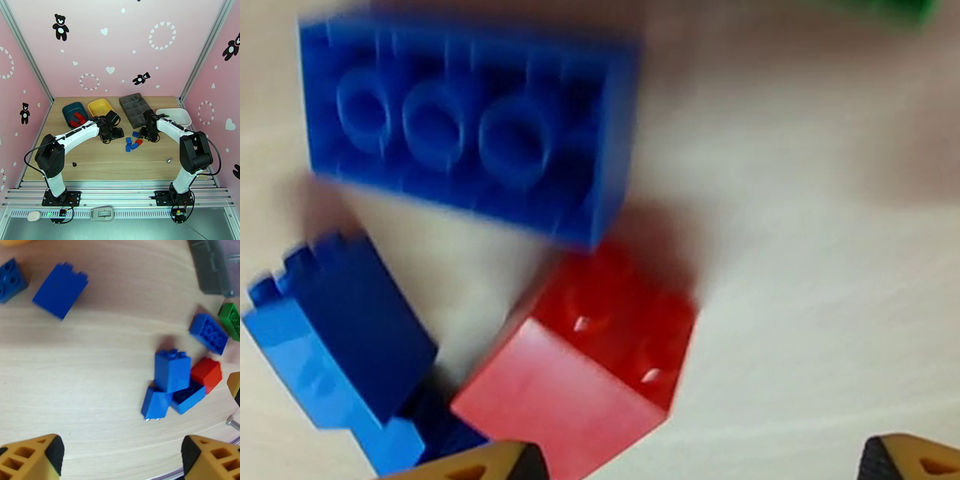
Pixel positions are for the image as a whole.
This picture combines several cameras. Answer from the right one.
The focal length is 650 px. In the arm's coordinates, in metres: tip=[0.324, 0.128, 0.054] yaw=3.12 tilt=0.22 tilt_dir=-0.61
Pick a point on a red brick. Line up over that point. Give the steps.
Red brick: pixel (581, 376)
Going straight down, the gripper lands at: (744, 306)
Gap right in the image ≈ -0.026 m
Gap up in the image ≈ 0.002 m
Image right, in the arm's axes = (cos(yaw), sin(yaw)) = (cos(3.12), sin(3.12)) = (-1.000, 0.022)
Image up, in the arm's axes = (-sin(yaw), cos(yaw)) = (-0.022, -1.000)
Move = gap right × image right + gap up × image up = -0.026 × (-1.000, 0.022) + 0.002 × (-0.022, -1.000) = (0.026, -0.003) m
Goal = tip + move = (0.324, 0.128) + (0.026, -0.003) = (0.350, 0.125) m
Distance to move = √(0.026² + (-0.003)²) = 0.026 m
Lined up already (within 0.02 m)? 0.026 ≥ 0.02, so no
